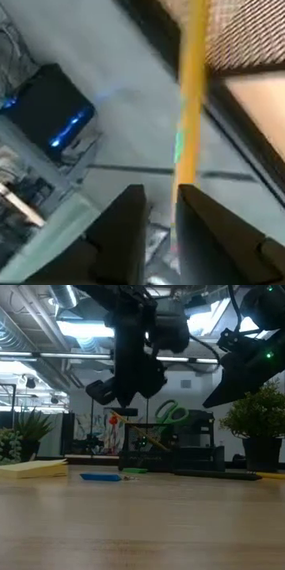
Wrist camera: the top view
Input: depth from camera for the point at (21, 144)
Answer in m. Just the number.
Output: 2.79
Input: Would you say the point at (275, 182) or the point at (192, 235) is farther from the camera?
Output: point at (275, 182)
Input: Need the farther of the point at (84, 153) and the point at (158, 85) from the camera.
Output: point at (84, 153)
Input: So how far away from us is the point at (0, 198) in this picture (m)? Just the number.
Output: 3.11
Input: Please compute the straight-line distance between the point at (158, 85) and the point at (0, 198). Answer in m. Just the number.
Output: 1.73
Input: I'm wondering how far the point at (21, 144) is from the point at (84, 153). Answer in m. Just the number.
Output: 0.59
